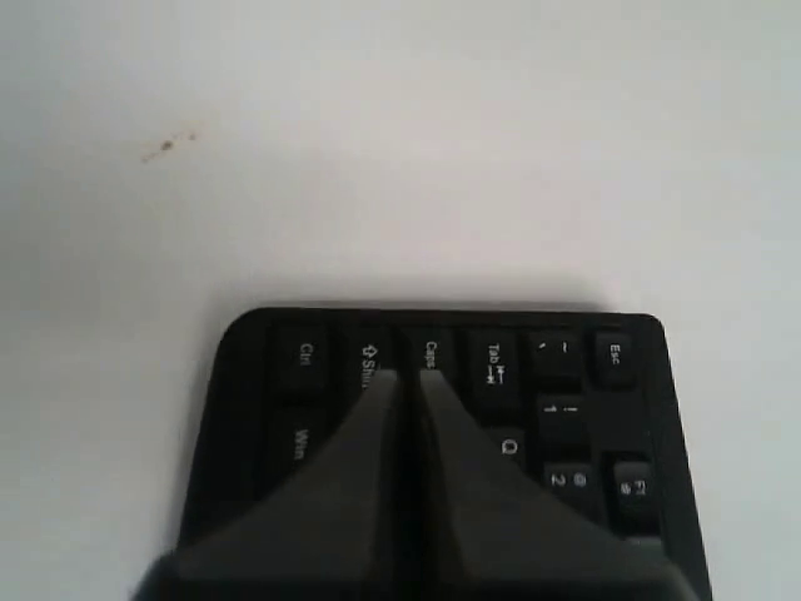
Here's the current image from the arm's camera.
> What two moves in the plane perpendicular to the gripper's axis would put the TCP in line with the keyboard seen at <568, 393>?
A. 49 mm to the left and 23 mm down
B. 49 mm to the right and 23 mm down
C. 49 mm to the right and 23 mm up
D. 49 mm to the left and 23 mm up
B
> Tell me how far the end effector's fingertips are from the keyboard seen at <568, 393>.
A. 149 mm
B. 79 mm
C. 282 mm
B
